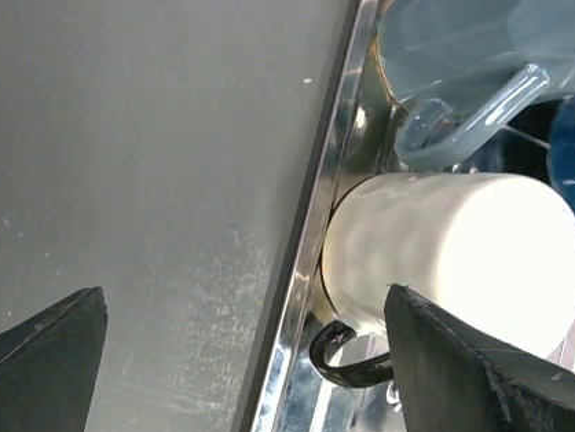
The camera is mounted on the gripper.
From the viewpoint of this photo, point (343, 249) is 26.2 cm away.
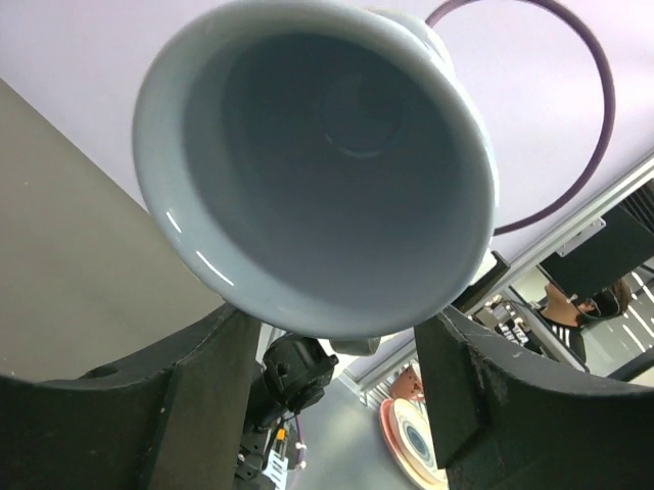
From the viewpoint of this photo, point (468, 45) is 67.1 cm away.
